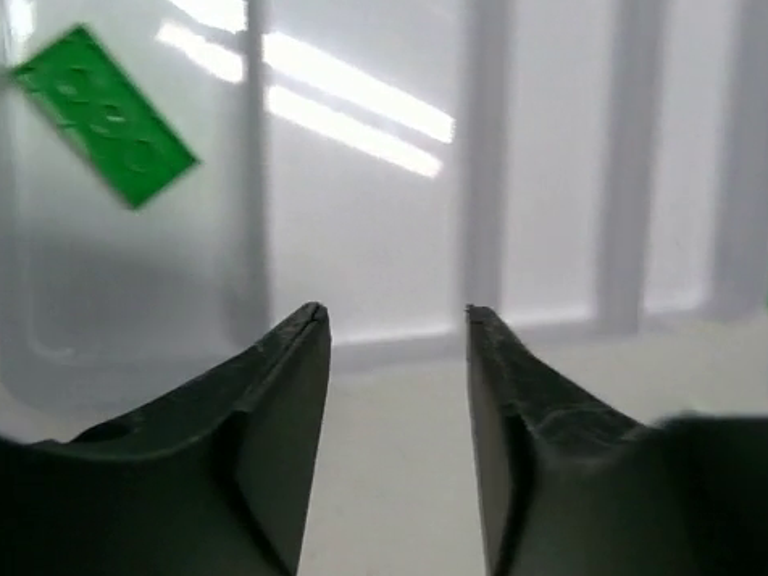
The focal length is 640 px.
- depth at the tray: 0.292 metres.
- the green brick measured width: 0.031 metres.
